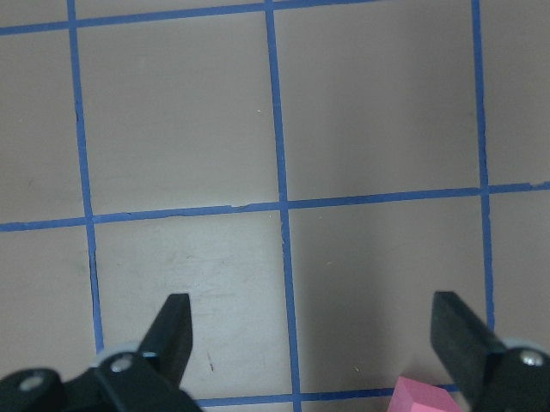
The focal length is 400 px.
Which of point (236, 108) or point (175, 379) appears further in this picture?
point (236, 108)

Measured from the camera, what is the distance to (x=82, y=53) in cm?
47.8

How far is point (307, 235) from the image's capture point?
48.2cm

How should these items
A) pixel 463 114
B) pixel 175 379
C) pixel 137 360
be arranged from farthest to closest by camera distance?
pixel 463 114, pixel 175 379, pixel 137 360

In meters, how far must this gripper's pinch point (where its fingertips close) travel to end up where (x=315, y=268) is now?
0.327

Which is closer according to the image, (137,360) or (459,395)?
(137,360)

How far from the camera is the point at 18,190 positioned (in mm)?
486

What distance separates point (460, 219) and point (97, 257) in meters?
0.438

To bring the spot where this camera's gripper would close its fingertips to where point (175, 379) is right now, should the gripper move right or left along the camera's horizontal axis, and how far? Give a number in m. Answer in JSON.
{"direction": "left", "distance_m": 0.044}

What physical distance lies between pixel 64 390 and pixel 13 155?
48.5 cm

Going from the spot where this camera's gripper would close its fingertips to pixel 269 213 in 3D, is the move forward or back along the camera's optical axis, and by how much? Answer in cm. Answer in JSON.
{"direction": "forward", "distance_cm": 32.2}

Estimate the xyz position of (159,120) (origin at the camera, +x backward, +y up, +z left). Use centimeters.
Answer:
(-48.0, 10.0, 14.6)

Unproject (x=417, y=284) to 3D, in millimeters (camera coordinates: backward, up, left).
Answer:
(-482, -96, -162)

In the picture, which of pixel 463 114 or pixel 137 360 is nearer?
pixel 137 360

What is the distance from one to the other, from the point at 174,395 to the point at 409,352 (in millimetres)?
463

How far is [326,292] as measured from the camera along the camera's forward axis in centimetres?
48.4

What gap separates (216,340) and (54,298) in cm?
20.5

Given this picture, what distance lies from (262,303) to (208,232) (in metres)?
0.108

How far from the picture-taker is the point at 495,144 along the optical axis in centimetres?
47.3

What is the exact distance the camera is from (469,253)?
1.572 ft

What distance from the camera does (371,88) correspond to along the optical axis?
18.64 inches

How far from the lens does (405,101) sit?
47.3cm

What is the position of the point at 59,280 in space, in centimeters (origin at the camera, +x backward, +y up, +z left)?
(-49.0, -9.3, 27.1)

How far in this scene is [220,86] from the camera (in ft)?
1.564

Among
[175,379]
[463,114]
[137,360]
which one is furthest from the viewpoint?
[463,114]

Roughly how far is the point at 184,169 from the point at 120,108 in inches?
4.14

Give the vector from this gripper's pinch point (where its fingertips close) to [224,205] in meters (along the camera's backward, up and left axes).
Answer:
(-0.323, 0.037, 0.080)
